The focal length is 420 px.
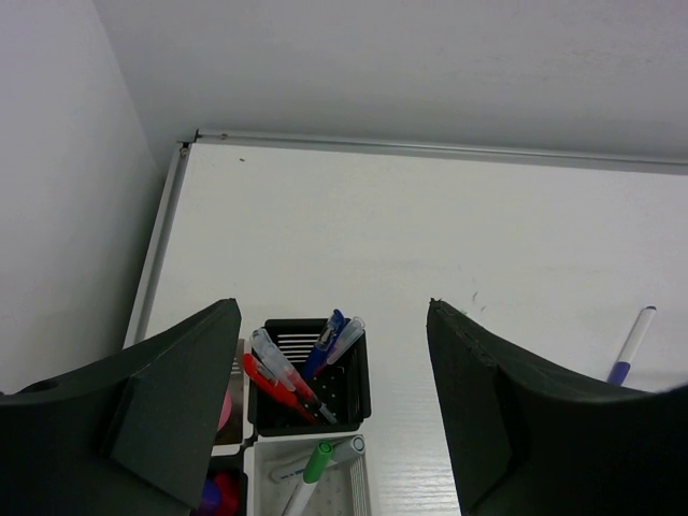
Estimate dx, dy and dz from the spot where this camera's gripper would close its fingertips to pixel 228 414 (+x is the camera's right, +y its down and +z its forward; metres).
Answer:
(-0.076, 0.089, 0.140)

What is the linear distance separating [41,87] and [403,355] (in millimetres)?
430

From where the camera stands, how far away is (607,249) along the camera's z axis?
0.535 metres

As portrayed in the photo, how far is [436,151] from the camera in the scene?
61.7 centimetres

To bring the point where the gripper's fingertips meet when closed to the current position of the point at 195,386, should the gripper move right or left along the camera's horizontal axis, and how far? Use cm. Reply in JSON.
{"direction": "left", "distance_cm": 3.4}

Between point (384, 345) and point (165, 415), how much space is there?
0.357m

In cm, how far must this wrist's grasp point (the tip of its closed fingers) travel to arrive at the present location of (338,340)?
18.1

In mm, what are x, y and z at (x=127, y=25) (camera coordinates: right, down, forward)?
(-263, -277, 496)

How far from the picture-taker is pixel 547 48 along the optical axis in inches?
21.07

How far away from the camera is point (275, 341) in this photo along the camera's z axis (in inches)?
13.49

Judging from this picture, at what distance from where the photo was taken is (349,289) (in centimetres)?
46.7

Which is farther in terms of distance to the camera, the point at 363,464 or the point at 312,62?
the point at 312,62

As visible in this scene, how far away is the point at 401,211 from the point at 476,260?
0.111 metres

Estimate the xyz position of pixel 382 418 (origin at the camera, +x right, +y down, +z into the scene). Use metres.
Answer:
(0.032, 0.151, 0.397)

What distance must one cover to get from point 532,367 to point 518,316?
41.7 cm

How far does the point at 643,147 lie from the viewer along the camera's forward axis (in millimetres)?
674

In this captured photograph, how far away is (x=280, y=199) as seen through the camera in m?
0.524

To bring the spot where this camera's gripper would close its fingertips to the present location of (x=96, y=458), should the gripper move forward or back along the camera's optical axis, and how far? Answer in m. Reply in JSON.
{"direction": "back", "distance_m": 0.081}

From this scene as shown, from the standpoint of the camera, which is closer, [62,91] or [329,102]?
[62,91]

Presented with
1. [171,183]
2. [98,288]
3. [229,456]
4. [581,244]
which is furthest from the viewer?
[171,183]

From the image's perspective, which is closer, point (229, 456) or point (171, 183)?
point (229, 456)

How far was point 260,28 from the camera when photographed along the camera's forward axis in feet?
1.657

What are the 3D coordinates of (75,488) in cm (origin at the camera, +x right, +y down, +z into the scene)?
(-4.3, 3.7, 6.6)

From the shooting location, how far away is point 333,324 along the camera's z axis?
318 millimetres

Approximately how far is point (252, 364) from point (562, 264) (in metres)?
0.406

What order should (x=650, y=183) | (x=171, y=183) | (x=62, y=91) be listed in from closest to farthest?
(x=62, y=91)
(x=171, y=183)
(x=650, y=183)

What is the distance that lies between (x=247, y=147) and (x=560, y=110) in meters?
0.454
